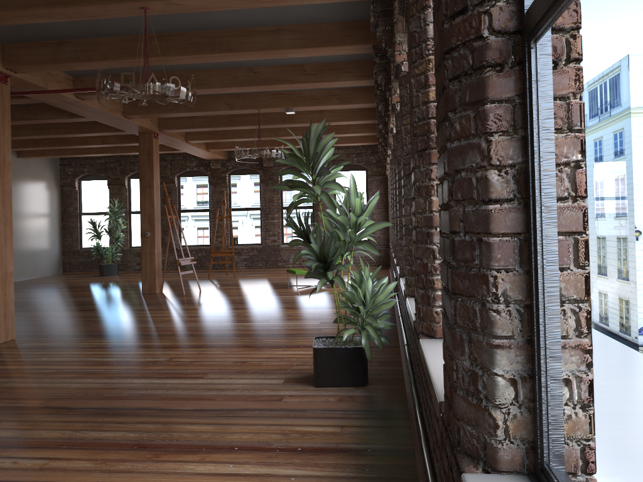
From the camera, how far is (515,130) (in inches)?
49.9

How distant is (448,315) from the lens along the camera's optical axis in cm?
148

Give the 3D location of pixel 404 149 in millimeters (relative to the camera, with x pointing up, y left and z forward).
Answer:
(514, -640, 4314)

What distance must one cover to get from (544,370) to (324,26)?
5244 mm

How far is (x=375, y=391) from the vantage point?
4148mm

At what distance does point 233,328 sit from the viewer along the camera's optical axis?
6838 millimetres

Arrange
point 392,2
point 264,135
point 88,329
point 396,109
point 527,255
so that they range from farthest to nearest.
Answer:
point 264,135 → point 88,329 → point 396,109 → point 392,2 → point 527,255

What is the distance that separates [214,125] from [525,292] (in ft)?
32.1

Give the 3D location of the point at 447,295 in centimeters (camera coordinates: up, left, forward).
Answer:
(-22, -35, 153)

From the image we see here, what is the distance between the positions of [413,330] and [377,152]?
39.1 ft

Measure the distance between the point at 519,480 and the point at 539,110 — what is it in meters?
0.82

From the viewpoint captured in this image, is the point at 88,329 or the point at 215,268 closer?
the point at 88,329

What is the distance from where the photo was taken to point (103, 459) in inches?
121

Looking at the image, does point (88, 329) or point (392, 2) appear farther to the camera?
point (88, 329)

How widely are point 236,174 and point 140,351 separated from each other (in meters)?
10.2

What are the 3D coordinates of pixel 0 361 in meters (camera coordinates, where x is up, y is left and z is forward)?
(-1.43, 3.14, 5.45)

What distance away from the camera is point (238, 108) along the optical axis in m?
8.98

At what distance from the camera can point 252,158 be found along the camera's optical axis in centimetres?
938

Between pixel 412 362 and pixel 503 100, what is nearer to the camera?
pixel 503 100

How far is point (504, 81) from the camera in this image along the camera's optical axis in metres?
1.27

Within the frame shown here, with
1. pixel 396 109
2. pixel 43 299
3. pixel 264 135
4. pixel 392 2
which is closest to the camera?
pixel 392 2

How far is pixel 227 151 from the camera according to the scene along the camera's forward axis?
50.6 ft

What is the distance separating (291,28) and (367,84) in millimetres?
1861
